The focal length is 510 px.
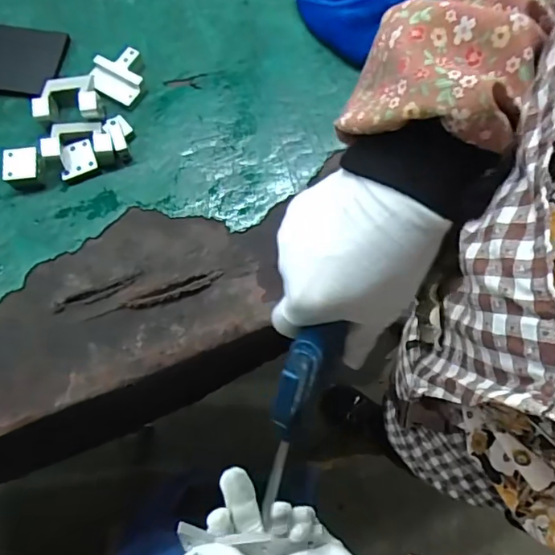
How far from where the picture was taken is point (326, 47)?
0.585 meters

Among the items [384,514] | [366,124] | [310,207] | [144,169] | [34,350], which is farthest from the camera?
[384,514]

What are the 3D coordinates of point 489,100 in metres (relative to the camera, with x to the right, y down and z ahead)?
(0.090, -0.076, 0.217)

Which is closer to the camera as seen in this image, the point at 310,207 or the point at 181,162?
the point at 310,207

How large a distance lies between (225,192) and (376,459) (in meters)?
0.817

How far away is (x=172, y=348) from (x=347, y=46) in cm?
38.6

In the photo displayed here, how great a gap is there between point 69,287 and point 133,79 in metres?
0.240

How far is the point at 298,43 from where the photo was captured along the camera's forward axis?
0.590 meters

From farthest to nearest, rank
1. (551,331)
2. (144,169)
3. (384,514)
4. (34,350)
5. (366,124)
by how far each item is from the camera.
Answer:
(384,514), (144,169), (34,350), (366,124), (551,331)

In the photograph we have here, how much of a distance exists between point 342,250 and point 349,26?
1.358ft

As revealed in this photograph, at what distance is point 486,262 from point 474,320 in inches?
1.09

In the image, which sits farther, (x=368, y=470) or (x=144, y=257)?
(x=368, y=470)

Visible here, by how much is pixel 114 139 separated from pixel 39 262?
0.494ft

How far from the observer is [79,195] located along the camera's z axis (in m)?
0.542

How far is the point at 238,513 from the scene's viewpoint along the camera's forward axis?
1.261 ft

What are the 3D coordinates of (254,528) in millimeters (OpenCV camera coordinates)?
(-17, 191, 385)

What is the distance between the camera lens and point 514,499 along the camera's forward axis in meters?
0.273

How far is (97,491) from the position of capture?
1.100m

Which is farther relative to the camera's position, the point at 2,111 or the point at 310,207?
the point at 2,111

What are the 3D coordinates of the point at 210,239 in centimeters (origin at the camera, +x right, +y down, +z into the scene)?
(-6.9, -3.9, 52.3)

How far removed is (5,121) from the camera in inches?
22.67

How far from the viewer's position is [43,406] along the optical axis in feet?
1.569

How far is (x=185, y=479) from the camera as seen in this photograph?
3.333 ft
